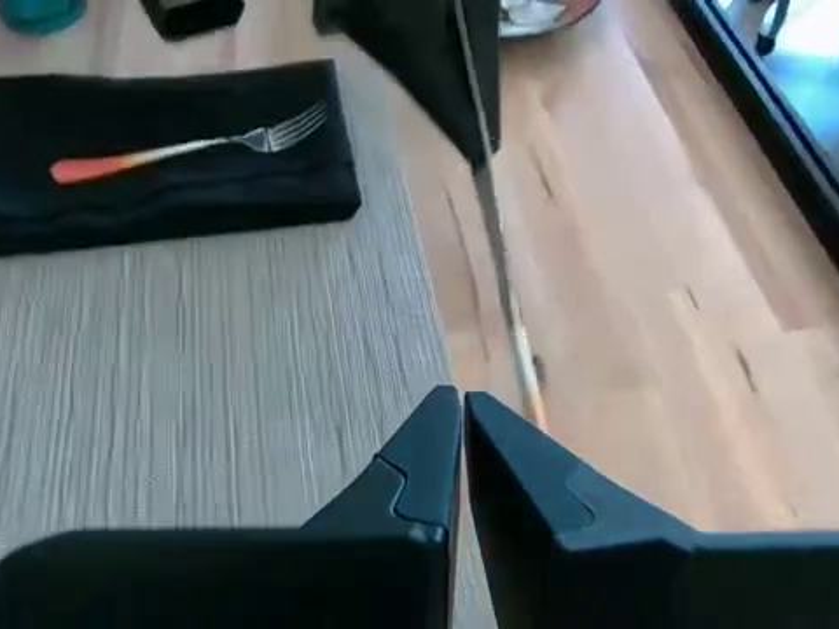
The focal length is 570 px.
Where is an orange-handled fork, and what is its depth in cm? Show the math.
Position in the image: (114, 165)
Edge pixels: (56, 181), (324, 122)
Span in pixels = √((324 − 56)² + (181 − 122)²) = 274 px
Real span ≈ 16.8 cm
Depth = focal length × real span / span in pixels = 570 × 16.8 / 274 = 34.9 cm
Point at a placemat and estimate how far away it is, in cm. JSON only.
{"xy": [271, 367], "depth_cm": 30.2}
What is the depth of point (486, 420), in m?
0.088
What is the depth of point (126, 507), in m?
0.263
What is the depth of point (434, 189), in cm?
37.0
